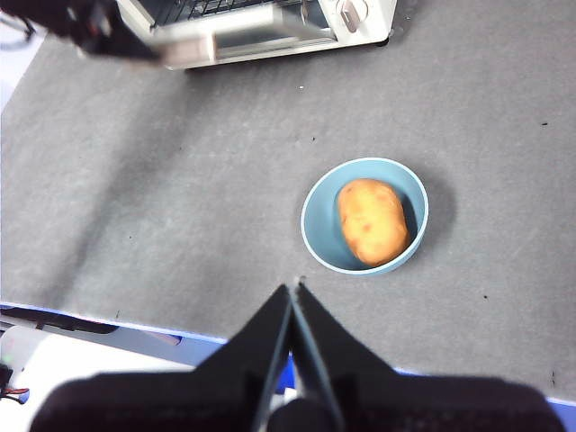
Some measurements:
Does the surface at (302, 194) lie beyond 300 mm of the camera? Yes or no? yes
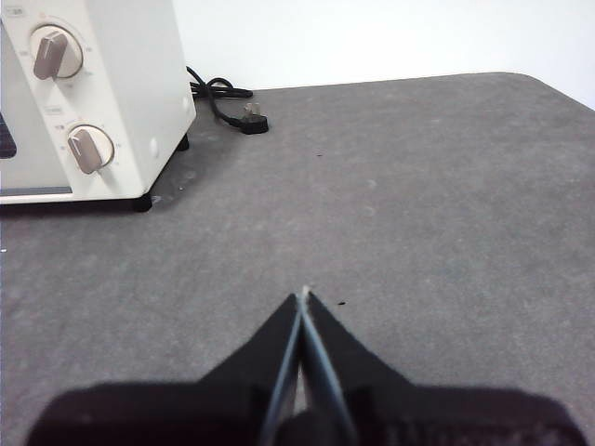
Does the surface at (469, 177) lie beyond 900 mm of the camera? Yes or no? no
